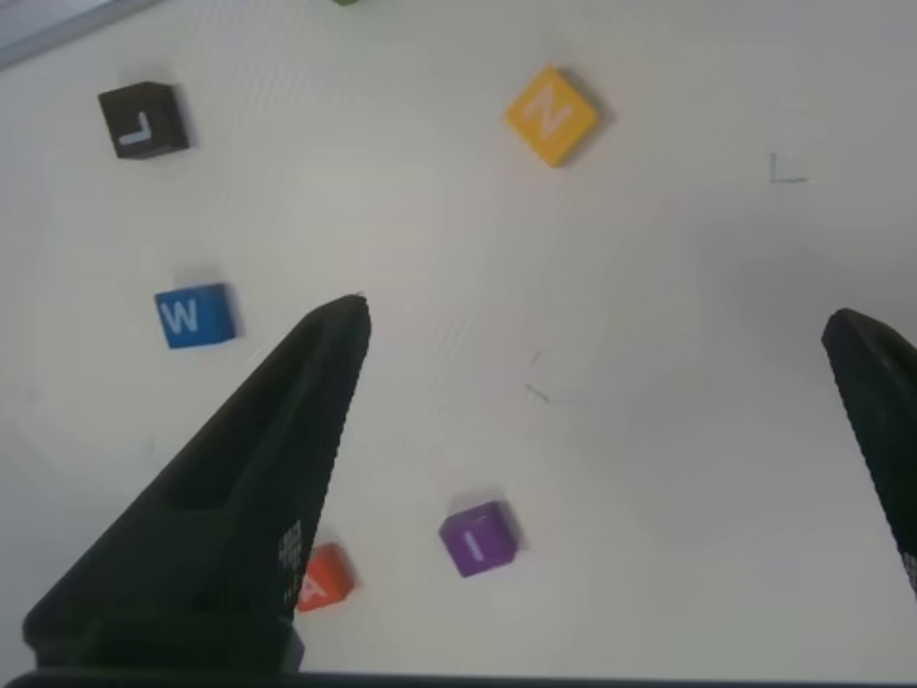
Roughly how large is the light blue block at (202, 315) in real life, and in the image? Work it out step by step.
Real span ≈ 3.4 cm
Endpoints: (161, 323), (230, 310)
Apparent span = sqrt((230 - 161)^2 + (323 - 310)^2) = 70 px
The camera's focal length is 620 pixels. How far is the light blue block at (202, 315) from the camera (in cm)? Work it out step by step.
Depth = focal length * real span / apparent span = 620 * 3.4 / 70 = 30.1 cm
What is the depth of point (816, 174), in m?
0.260
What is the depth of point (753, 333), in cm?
28.1
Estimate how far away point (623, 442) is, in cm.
30.4
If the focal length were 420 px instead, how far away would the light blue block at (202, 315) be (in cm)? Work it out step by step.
Depth = focal length * real span / apparent span = 420 * 3.4 / 70 = 20.4 cm
